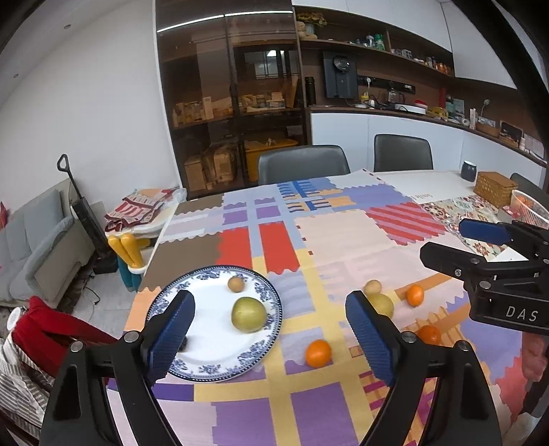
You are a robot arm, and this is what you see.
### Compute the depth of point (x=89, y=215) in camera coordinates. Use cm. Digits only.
133.4

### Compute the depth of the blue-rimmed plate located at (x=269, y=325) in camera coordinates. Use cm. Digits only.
27.5

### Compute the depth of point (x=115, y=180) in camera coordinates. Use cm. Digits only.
143.6

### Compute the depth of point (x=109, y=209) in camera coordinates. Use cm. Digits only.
153.3

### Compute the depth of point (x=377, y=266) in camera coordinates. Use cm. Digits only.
36.4

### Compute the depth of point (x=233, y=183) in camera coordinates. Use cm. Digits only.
143.5

